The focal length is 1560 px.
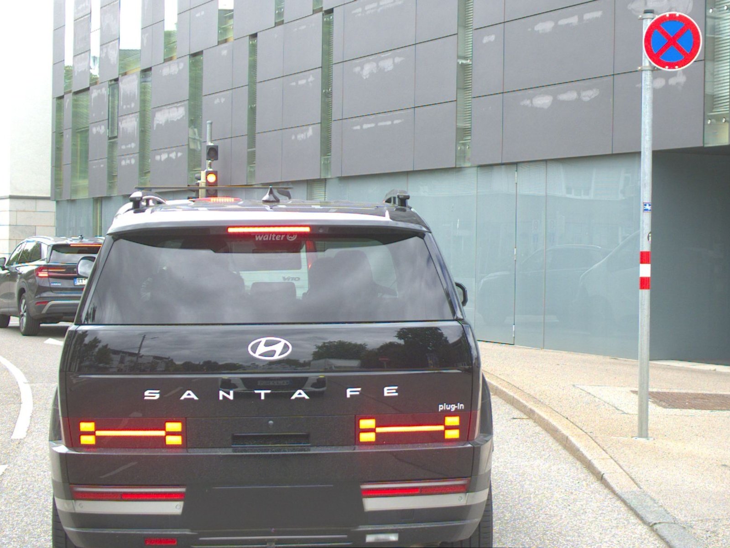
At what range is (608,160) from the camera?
21788mm

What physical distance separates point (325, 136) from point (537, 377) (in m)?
14.8

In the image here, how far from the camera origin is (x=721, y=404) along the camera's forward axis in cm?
1425

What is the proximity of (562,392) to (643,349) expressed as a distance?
6.41m

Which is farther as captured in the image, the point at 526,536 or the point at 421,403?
the point at 526,536

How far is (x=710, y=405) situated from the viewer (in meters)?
14.1

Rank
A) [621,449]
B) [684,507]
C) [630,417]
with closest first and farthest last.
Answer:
[684,507]
[621,449]
[630,417]

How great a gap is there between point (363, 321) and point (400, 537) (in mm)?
832

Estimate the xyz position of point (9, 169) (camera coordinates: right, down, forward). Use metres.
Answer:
(-13.05, -3.81, 57.56)

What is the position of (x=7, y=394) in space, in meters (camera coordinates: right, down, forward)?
(-3.65, 1.22, 16.01)

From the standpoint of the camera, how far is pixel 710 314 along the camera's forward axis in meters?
21.1

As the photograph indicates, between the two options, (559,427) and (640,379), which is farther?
(640,379)

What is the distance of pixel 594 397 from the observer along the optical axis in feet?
47.3

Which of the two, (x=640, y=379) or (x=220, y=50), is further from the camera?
(x=220, y=50)

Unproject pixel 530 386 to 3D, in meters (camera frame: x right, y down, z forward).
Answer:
(1.63, 1.10, 15.36)

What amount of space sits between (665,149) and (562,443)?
30.5 feet

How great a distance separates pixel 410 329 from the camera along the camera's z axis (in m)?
6.08

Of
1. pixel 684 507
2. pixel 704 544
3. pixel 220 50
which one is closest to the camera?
pixel 704 544

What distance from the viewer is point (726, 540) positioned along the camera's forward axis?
25.8 feet

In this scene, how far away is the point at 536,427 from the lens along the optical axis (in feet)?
42.2

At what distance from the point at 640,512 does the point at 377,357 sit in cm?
338

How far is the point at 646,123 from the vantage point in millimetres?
20638

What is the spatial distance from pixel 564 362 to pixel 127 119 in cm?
2682
